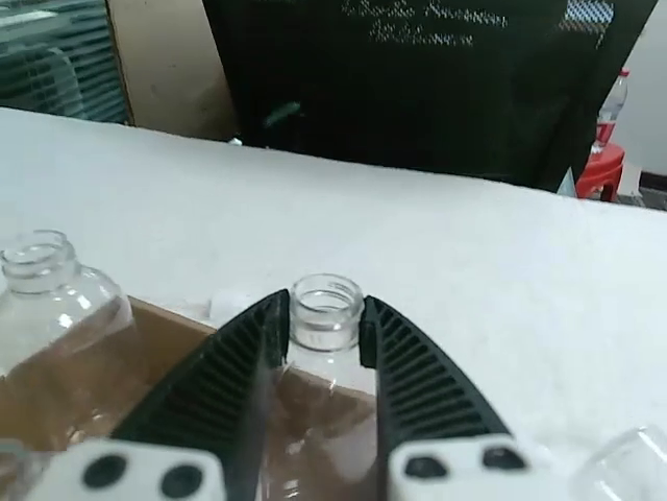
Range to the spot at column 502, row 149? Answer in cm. I'd say 52.4 cm.
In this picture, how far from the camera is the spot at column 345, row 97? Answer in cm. Approximately 50.5 cm.
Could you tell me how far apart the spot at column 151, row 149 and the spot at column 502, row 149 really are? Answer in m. It comes to 0.374 m.
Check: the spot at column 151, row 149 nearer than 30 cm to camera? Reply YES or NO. NO
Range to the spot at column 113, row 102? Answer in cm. Roughly 110.7 cm from the viewpoint.
